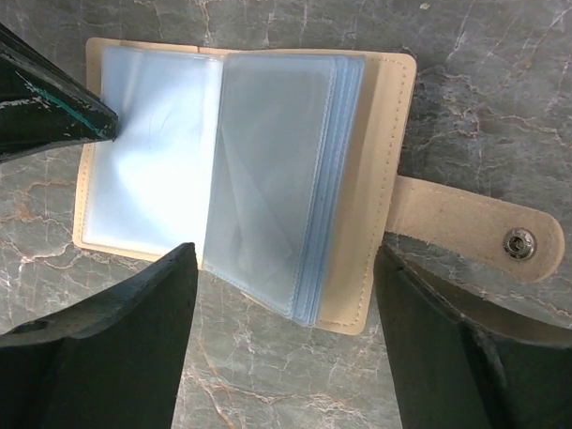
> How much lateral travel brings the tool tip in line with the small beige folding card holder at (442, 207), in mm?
Right 63mm
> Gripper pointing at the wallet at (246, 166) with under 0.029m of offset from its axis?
Yes
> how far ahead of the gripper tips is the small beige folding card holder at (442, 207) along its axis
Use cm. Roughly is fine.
2cm
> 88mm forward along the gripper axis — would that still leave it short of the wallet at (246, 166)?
No
